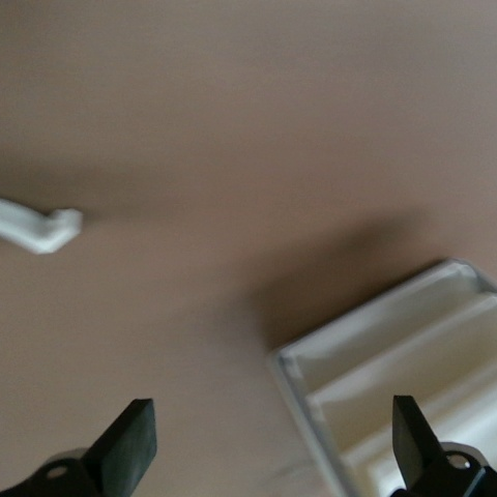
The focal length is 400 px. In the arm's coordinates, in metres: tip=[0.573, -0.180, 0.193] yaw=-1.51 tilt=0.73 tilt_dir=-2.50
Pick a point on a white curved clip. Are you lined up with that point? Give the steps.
White curved clip: at (16, 223)
Where the gripper would land if lowered straight down: (168, 189)
Offset right in the picture ≈ -0.099 m
Offset up in the picture ≈ 0.011 m (as if seen from straight overhead; perspective puts the point's pixel below the landing spot)
Picture right, in the arm's axes = (cos(yaw), sin(yaw)) = (cos(-1.51), sin(-1.51)) = (0.061, -0.998)
Picture up, in the arm's axes = (-sin(yaw), cos(yaw)) = (0.998, 0.061)
Move = offset right × picture right + offset up × picture up = -0.099 × (0.061, -0.998) + 0.011 × (0.998, 0.061) = (0.005, 0.099) m
Target = tip + move = (0.573, -0.180) + (0.005, 0.099) = (0.578, -0.081) m
Distance to move = √(0.005² + 0.099²) = 0.099 m
Lined up (within 0.02 m)? 0.099 ≥ 0.02, so no
